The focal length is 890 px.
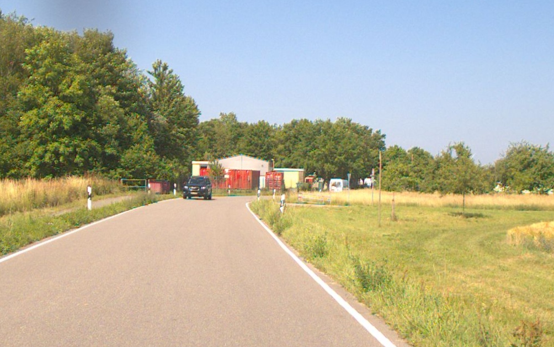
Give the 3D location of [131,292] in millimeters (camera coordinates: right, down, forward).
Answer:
(-1939, 1507, 11769)

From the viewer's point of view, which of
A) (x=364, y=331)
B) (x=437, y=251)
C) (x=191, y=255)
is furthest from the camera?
(x=437, y=251)

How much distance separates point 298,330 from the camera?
926 cm

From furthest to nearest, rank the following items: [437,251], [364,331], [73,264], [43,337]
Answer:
[437,251], [73,264], [364,331], [43,337]

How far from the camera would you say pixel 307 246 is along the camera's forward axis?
58.5 ft

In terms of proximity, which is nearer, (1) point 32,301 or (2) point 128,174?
(1) point 32,301

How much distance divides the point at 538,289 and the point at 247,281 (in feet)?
29.6

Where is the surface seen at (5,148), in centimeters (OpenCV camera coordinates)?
(-2190, -189, 7115)

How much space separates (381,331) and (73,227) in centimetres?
1894

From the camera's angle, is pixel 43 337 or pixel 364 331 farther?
pixel 364 331

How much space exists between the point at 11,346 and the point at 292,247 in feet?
44.3

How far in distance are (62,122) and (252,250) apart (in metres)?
56.4

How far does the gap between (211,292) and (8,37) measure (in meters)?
70.9

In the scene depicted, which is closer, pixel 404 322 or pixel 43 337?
pixel 43 337

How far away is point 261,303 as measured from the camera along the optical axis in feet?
36.4

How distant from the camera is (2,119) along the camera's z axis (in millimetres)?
76967

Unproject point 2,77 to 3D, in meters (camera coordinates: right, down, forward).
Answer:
(-24.43, -8.16, 78.51)

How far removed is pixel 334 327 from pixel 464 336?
1635 mm

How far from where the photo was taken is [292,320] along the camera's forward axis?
9840 millimetres

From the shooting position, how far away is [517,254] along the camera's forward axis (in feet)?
94.3

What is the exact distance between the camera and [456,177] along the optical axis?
6742 cm

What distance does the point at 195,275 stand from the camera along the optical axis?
1420cm

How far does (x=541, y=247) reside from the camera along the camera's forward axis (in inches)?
1257
